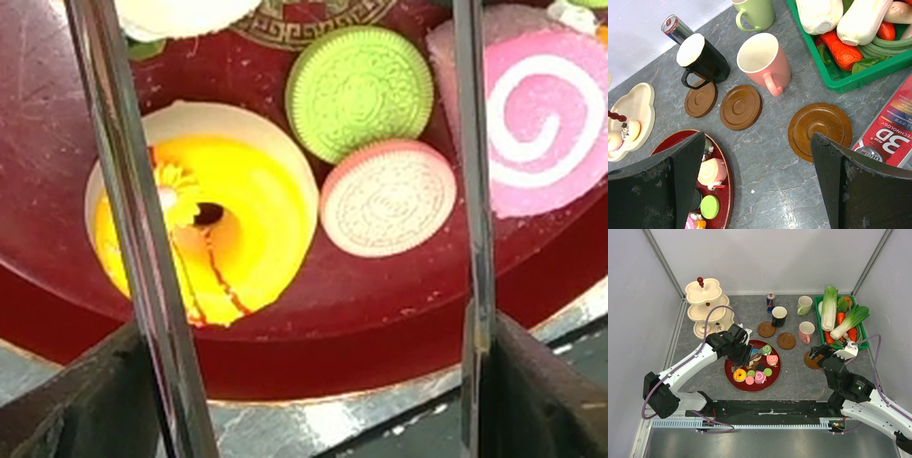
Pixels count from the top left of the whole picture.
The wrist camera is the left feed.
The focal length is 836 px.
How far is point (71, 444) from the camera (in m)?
0.093
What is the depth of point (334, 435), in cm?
32.9
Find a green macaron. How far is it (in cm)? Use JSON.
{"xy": [360, 92], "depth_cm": 25.2}
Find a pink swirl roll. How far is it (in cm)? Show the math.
Pixel: (540, 116)
Edges: (559, 28), (559, 207)
Size in the image = 207 − 28 = 179 px
Actual size ≈ 5.4 cm
Distance from the camera = focal length × actual size ÷ size in the image = 836 × 5.4 ÷ 179 = 25.2 cm
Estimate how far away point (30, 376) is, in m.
0.291
